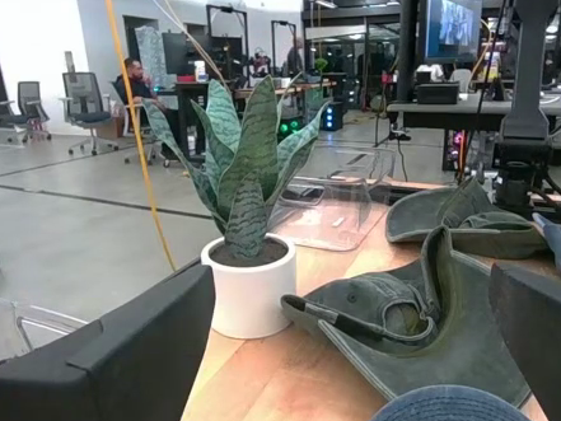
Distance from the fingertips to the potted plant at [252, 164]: 10.0 in.
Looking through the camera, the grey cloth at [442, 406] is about 10.5 in away.
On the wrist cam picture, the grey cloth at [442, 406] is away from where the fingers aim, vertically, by 6.2 in down.
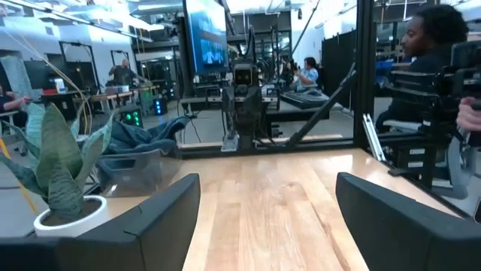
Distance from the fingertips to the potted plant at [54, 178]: 13.3 in.
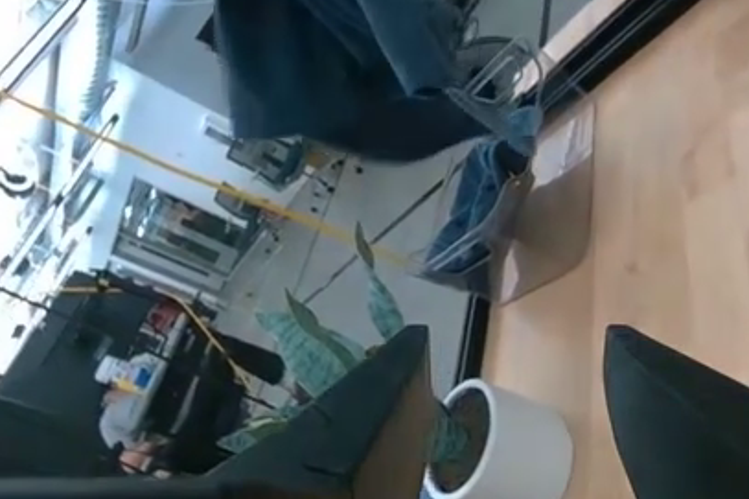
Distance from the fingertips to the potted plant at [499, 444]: 12.7 in.
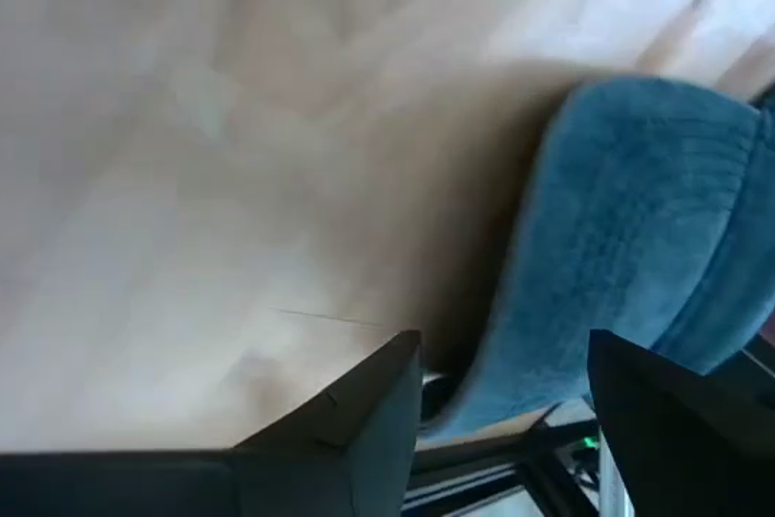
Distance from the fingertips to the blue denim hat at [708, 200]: 3.4 in.
